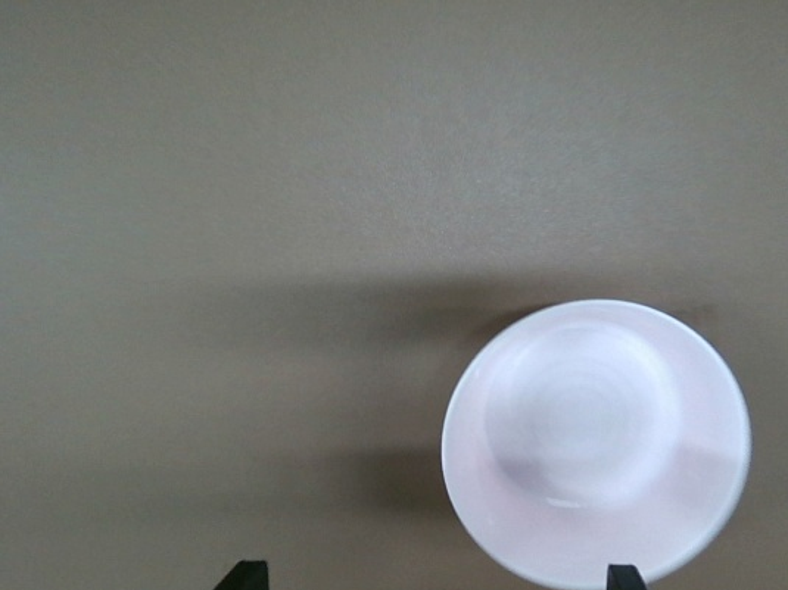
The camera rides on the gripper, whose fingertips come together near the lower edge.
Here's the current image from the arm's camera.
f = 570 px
**Question:** Distance from the end of the fingers to the pink bowl @ [597, 442], please. Measure in centimetres. Roughly is fine. Number only.
**Answer:** 13

